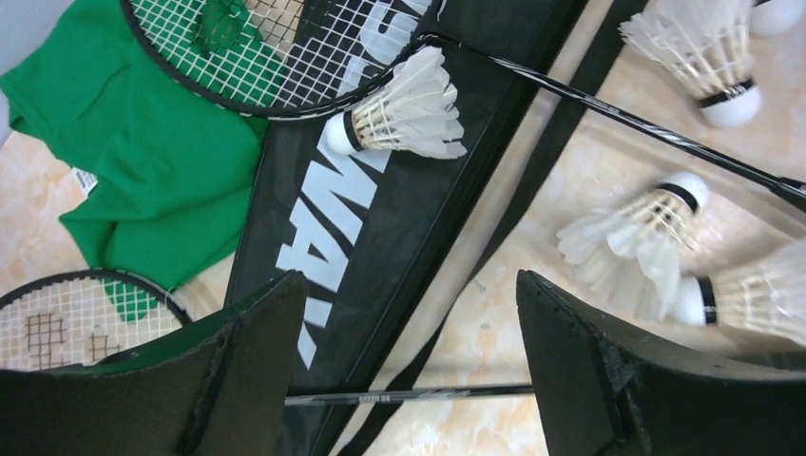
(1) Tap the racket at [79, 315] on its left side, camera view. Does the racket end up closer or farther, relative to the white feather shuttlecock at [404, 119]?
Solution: Closer.
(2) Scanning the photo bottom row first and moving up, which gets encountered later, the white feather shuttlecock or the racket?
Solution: The white feather shuttlecock.
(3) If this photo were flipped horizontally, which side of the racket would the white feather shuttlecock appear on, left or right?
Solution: Left.
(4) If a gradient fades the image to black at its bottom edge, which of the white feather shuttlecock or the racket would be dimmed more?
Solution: The racket.
